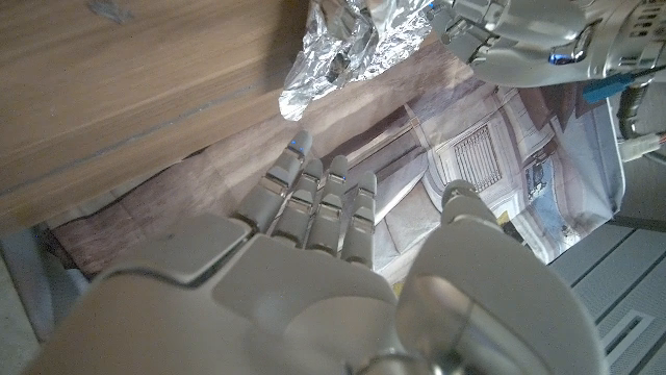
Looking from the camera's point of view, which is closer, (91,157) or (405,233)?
(91,157)

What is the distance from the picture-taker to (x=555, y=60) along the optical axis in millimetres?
201

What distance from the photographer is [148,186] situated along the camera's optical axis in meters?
0.569

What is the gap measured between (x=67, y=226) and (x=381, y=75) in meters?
0.856

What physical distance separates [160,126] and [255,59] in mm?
176

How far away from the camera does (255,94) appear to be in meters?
0.398

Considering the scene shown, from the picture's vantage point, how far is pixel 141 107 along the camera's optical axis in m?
0.262

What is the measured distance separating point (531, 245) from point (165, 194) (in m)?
1.171

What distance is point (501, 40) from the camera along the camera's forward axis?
0.227m

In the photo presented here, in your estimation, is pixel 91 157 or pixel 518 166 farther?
pixel 518 166

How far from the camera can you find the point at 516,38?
19.6 cm

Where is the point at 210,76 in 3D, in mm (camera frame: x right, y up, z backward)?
(-149, 130, -273)

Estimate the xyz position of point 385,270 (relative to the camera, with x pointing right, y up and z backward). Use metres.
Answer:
(0.155, -0.221, -0.743)

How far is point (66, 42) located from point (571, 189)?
51.27 inches

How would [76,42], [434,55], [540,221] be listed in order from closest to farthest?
[76,42] < [434,55] < [540,221]

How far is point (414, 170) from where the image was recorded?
2.309 feet

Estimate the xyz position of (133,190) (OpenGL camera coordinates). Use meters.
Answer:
(-0.496, 0.013, -0.564)

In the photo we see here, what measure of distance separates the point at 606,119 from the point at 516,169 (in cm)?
46.8

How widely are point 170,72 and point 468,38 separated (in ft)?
1.036

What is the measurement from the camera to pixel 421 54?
2.349 feet

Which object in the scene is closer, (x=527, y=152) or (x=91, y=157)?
(x=91, y=157)

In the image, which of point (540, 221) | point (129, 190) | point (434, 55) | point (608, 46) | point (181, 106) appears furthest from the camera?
point (540, 221)

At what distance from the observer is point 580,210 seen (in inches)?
35.55
